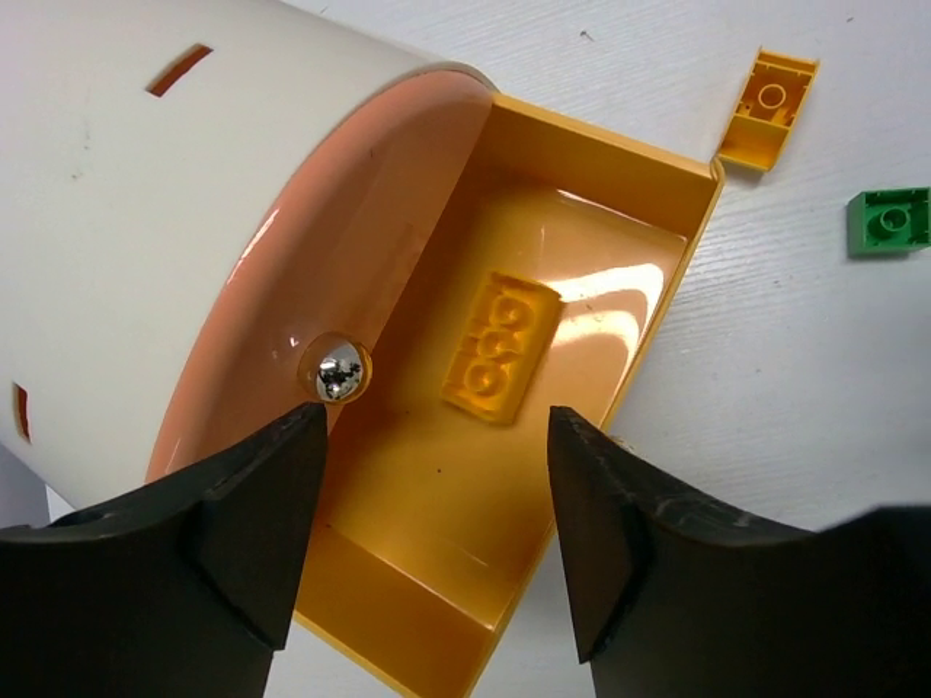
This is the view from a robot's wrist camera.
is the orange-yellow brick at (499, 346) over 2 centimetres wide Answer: Yep
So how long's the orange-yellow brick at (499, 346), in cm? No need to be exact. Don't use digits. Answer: Seven centimetres
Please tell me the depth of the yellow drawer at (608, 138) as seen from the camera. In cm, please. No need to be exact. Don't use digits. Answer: Twenty centimetres
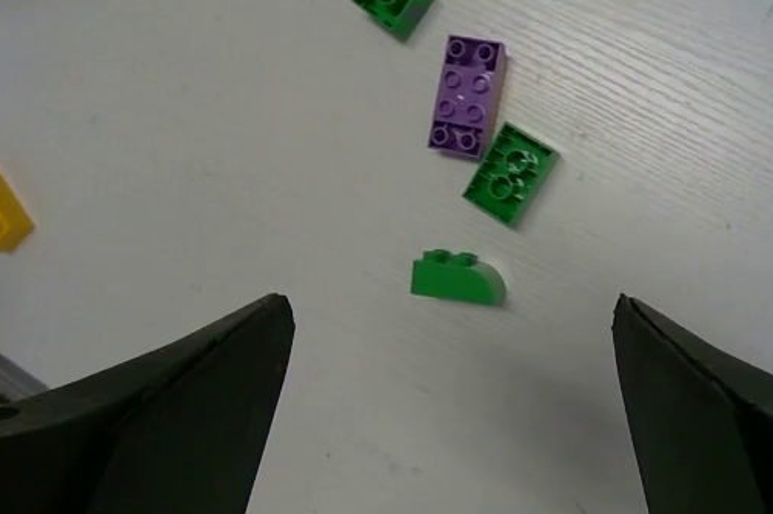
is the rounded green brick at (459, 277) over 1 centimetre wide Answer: Yep
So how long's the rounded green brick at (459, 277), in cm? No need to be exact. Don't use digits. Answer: Five centimetres
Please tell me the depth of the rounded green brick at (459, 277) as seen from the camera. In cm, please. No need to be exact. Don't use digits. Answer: Thirty-three centimetres
